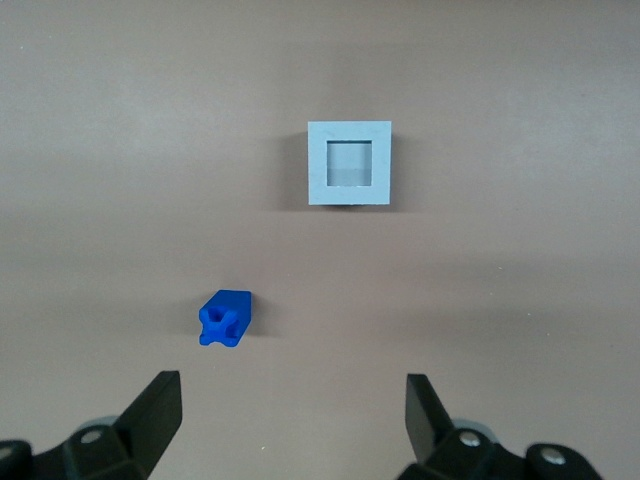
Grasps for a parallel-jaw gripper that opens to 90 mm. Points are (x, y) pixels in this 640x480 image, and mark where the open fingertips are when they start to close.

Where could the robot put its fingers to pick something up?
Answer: [[219, 354], [225, 287]]

